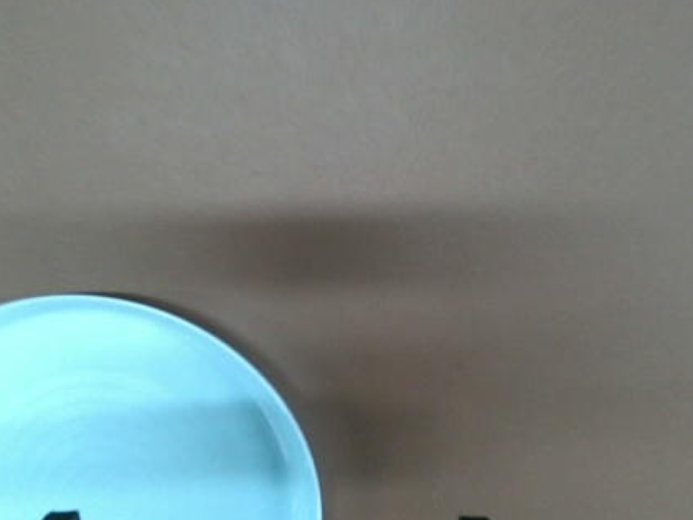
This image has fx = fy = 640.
Estimate the real-world distance between the spot at (35, 121) and the plate located at (84, 479). In inches, please. Return JSON.
Answer:
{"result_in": 6}
The plate located at (84, 479): more than 5.9 in from the lens or not? Return JSON.
Answer:
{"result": true}
What is the depth value of the spot at (80, 468)? In inches, please. Return JSON.
Answer:
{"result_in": 10}
how far away is the spot at (287, 184) from the camera in this shot
In inches, please. Return JSON.
Answer:
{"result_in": 10}
Checking: how far is the spot at (149, 453) from my camera right now? In inches, please. Return JSON.
Answer:
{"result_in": 10}
